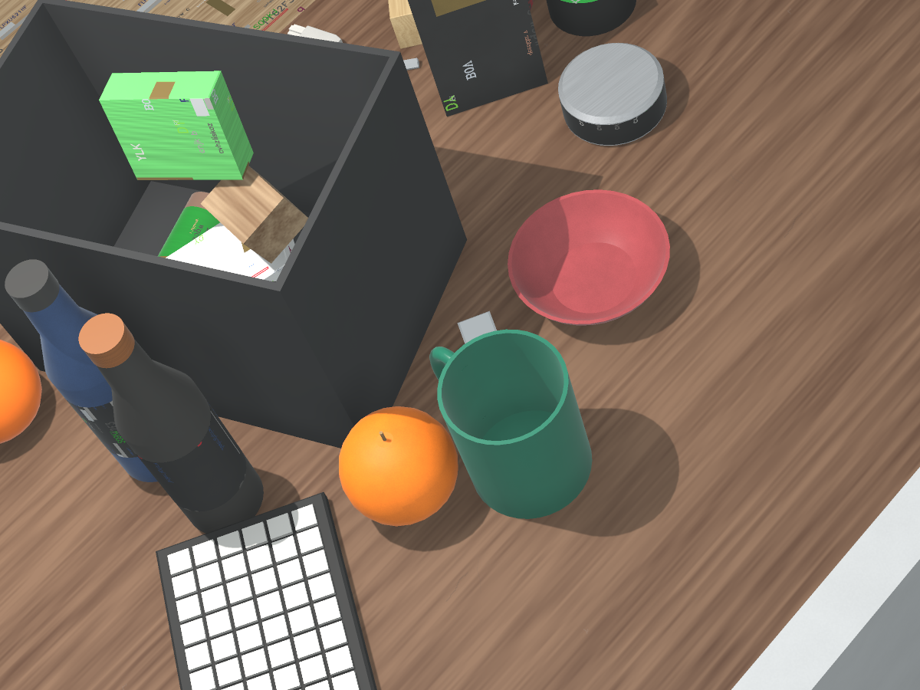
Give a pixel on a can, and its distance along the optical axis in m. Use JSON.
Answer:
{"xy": [612, 93], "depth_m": 1.254}

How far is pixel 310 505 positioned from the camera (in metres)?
1.134

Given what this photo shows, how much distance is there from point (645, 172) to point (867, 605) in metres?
0.758

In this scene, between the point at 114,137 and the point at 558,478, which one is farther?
the point at 114,137

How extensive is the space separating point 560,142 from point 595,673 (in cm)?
45.2

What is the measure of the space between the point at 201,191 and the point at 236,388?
25.3cm

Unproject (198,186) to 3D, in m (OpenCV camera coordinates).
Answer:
(-0.221, -0.133, 1.330)

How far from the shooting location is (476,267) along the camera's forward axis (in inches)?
48.63

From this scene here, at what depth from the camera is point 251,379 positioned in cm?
112.5

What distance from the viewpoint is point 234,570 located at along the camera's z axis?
1.119 metres

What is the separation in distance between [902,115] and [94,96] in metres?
0.635

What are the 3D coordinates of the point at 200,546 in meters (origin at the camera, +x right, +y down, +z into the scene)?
(-0.187, 0.145, 1.135)

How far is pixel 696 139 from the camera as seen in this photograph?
49.45 inches

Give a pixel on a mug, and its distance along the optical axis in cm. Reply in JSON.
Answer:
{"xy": [510, 405], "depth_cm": 114.3}

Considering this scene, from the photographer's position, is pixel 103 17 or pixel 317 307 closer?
pixel 317 307

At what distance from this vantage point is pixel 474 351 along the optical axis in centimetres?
107.3

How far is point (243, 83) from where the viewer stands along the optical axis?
1.166m

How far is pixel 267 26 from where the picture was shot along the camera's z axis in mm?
2461

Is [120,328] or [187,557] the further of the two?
[187,557]
